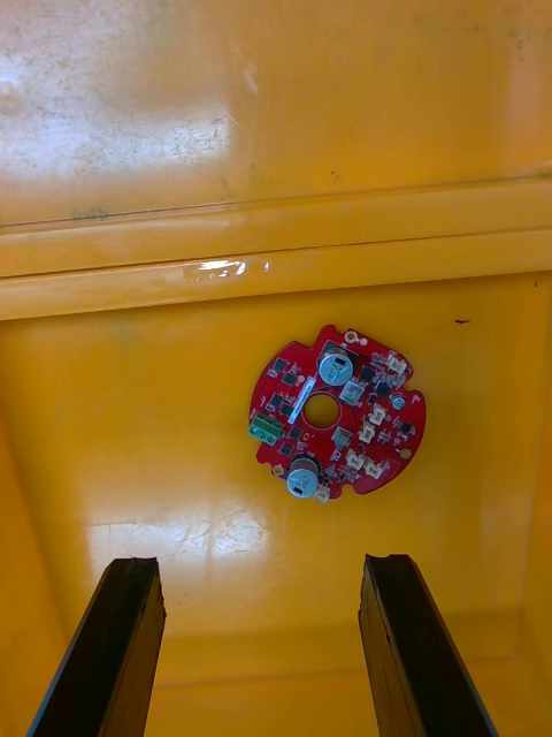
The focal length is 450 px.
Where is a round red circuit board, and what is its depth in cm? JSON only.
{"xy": [376, 428], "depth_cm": 23.6}
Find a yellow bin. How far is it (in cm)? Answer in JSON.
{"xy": [434, 205], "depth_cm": 15.7}
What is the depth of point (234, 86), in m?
0.203
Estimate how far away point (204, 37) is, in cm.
19.7
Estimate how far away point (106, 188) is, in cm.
21.5
